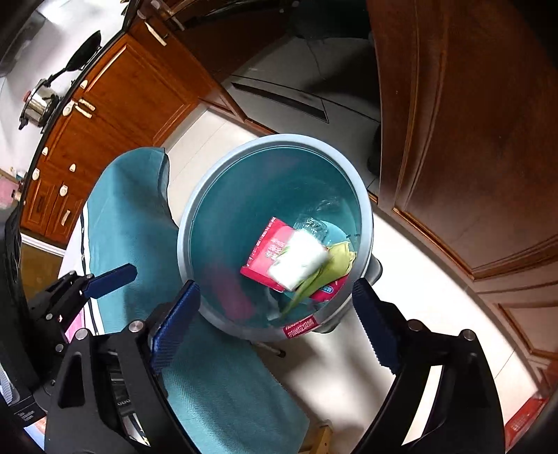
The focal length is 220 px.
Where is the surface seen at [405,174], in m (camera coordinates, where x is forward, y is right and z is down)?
(0.311, 0.222, -0.088)

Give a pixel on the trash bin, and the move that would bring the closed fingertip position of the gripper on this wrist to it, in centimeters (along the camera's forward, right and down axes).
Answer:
(195, 224), offset (15.3, -11.2, -4.0)

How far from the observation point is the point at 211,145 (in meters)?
1.008

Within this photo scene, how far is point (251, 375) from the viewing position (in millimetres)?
218

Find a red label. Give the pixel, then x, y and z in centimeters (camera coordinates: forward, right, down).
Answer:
(300, 327), at (17.2, 2.1, 8.8)

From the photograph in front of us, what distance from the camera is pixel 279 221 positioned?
36.5cm

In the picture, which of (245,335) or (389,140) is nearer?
(245,335)

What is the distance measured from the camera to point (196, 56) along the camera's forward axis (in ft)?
1.554

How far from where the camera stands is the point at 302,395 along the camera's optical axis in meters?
0.513

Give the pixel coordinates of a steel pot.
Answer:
(37, 103)

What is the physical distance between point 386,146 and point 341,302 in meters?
0.255

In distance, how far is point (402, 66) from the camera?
5.59 inches

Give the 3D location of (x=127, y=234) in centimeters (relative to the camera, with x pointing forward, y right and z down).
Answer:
(25.3, -21.3, 1.2)

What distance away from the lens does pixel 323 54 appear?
21.0cm

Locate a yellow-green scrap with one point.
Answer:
[335, 262]

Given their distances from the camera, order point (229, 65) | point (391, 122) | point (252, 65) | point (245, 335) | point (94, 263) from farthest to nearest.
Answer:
point (229, 65) → point (252, 65) → point (94, 263) → point (391, 122) → point (245, 335)

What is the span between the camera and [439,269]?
1.537 ft

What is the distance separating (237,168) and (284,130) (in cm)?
38.9

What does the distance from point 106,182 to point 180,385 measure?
0.415 meters

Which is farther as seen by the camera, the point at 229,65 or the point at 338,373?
the point at 338,373

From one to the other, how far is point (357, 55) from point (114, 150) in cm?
123.1
